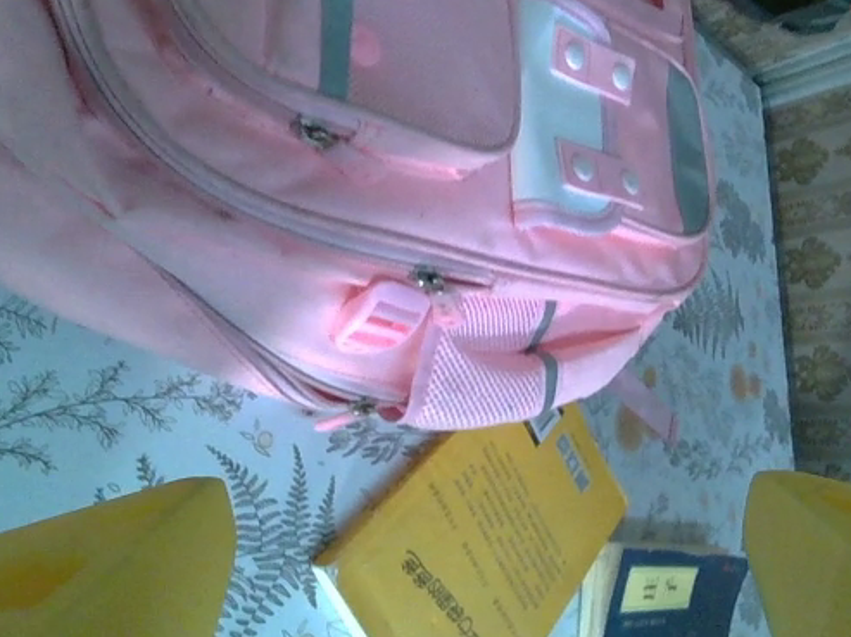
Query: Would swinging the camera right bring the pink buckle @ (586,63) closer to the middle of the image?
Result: yes
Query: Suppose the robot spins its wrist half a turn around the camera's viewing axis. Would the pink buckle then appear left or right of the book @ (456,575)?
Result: left
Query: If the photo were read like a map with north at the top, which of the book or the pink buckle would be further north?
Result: the pink buckle
